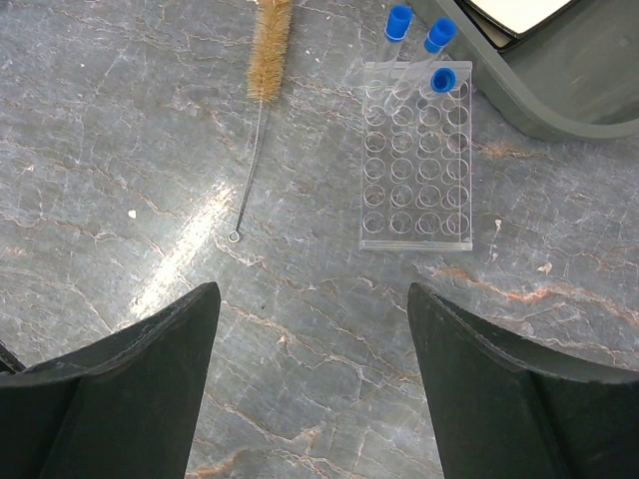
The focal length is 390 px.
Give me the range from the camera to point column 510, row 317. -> 28.9 cm
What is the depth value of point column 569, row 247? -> 29.0 cm
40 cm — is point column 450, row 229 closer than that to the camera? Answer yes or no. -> yes
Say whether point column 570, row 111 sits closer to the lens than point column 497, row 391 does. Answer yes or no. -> no
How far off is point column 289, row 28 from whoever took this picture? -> 31.6 cm
